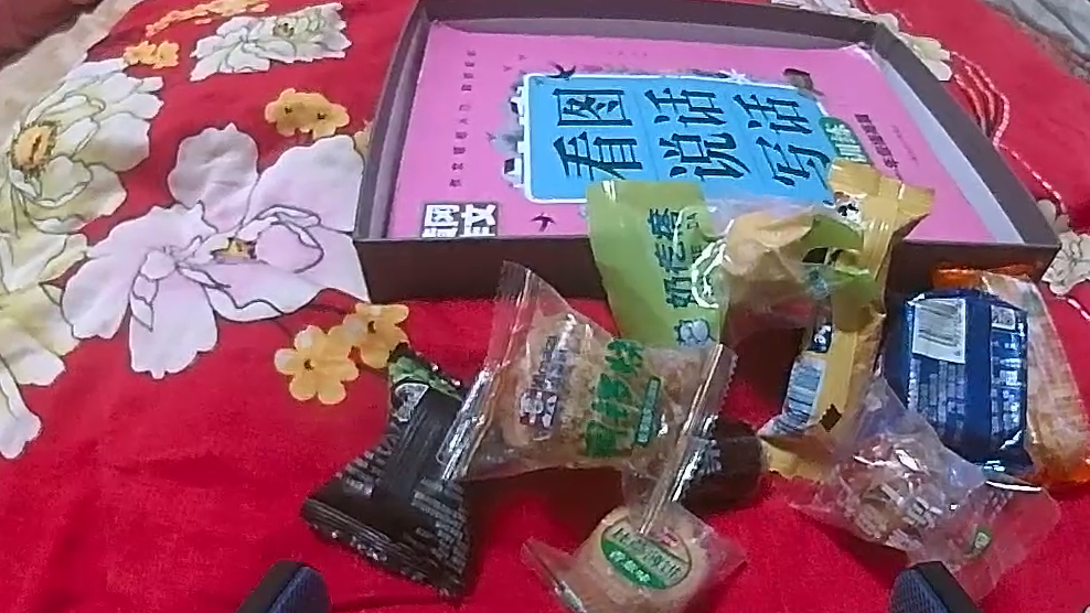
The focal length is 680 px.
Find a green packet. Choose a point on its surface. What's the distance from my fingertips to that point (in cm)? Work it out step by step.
Where the fingertips would meet: pixel (615, 550), depth ≈ 13.1 cm
Green packet: pixel (651, 236), depth ≈ 22.6 cm
Ahead = object depth − fingertip depth = 22.6 − 13.1 = 9.5 cm
Right of the fingertips ≈ 1.2 cm
Down from the fingertips ≈ -8.1 cm
Total distance = √(ahead² + right² + down²) = √(9.5² + 1.2² + (-8.1)²) = 12.5 cm
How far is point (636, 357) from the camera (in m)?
0.185
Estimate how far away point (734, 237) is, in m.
0.211
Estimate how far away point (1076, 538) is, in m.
0.210
